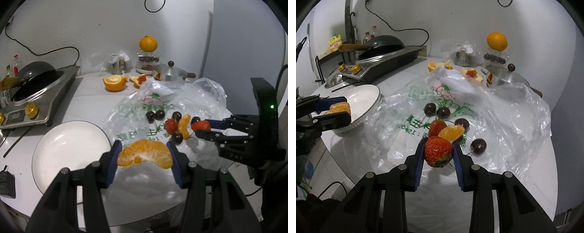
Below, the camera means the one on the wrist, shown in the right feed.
the depth at the plate @ column 368, row 94 in cm? Number only.
Answer: 28.5
Tell me if the red strawberry @ column 438, row 152 is nearer to the camera than 7.1 cm.
Answer: No
what is distance of the spot at pixel column 526, row 128 to the camera
Give it in cm. Number only.
Answer: 13.7
Estimate the distance that separates the plate @ column 368, row 94 and the spot at pixel column 526, row 128. Give it in cm. Number only.
Answer: 39.6
Estimate the distance from the camera to the spot at pixel column 431, row 108. Give it in cm. Number only.
Answer: 23.3
Of the spot at pixel column 391, row 50 and the spot at pixel column 438, row 88, which has the smaller depth?
Answer: spot at pixel column 438, row 88
Give me the range from the camera to the spot at pixel column 426, row 130. Give it in cm. Number only.
Answer: 21.7
